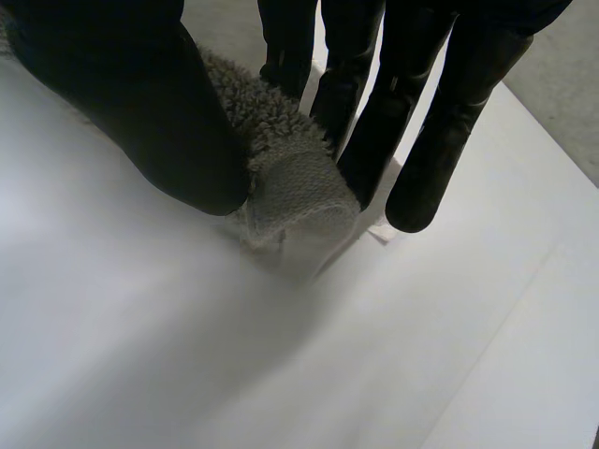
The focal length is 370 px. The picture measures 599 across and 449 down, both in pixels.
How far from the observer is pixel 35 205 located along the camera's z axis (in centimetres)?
23.8

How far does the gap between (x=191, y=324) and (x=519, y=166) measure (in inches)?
20.78

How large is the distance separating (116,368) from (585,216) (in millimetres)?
644

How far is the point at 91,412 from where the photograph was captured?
0.705 feet

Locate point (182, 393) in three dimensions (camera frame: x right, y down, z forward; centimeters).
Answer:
(-7.3, 11.0, 23.5)

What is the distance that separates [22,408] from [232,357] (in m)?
0.12

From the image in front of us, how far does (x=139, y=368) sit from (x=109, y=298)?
0.05 meters

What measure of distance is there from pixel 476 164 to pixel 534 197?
4.18 inches

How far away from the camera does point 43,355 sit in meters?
0.22

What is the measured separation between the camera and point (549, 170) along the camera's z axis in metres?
0.57

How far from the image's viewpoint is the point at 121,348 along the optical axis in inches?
9.07

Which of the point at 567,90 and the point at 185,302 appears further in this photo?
the point at 567,90

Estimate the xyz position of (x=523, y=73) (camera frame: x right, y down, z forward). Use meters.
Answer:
(0.376, -0.245, 0.604)

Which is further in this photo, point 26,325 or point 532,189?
point 532,189

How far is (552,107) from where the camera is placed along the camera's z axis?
59.6 centimetres

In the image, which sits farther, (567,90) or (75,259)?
(567,90)

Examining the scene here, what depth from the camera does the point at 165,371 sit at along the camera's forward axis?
9.26 inches

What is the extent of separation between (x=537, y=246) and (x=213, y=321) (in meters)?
0.41

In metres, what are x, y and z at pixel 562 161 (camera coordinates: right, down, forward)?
(0.431, -0.097, 0.590)

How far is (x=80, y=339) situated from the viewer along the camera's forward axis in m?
0.22

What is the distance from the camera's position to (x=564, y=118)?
0.59m
